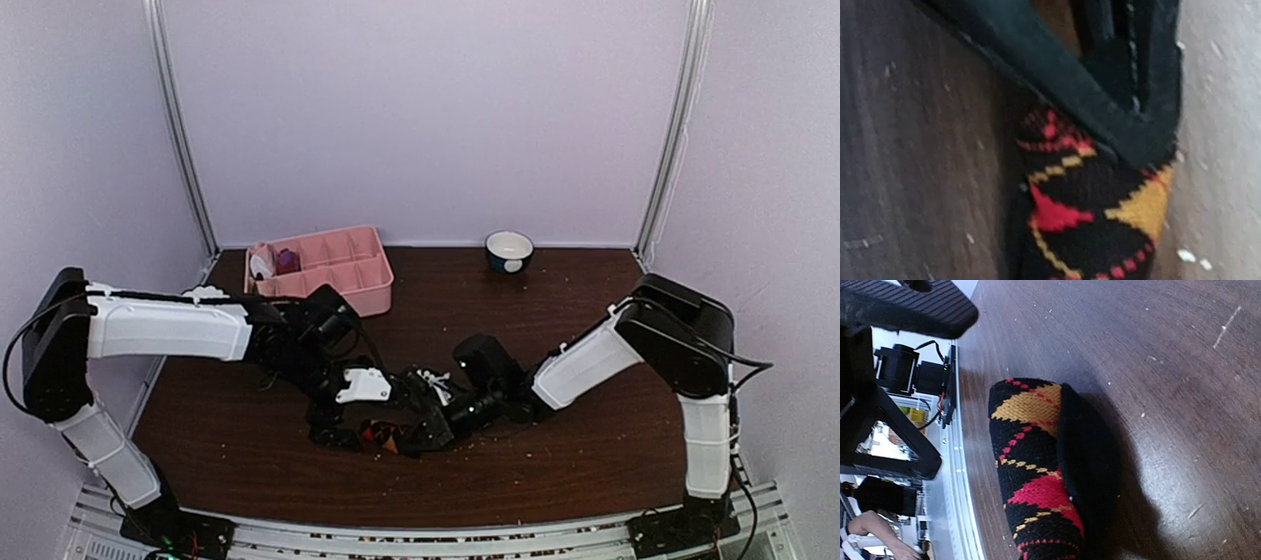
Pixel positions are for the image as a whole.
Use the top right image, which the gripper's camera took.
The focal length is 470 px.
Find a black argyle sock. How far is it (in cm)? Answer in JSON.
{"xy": [1091, 268], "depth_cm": 11.7}
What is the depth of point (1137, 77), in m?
0.121
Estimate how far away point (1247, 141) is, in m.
0.146
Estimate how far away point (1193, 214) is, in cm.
14.7
